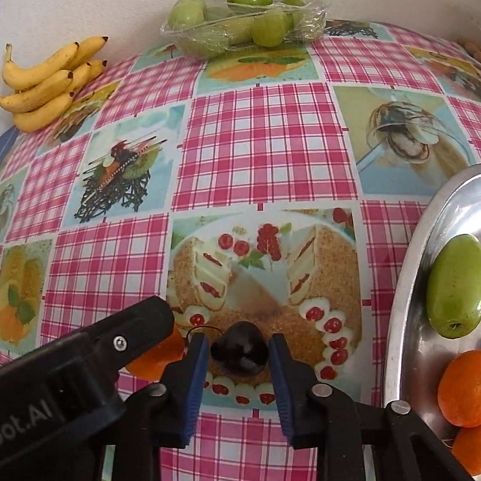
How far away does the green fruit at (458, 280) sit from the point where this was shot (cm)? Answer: 9.1cm.
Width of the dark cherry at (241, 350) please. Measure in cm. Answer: 2.6cm
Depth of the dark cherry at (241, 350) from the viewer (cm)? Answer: Close to 11.9cm.
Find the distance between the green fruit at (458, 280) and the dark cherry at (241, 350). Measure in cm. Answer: Roughly 11.1cm.
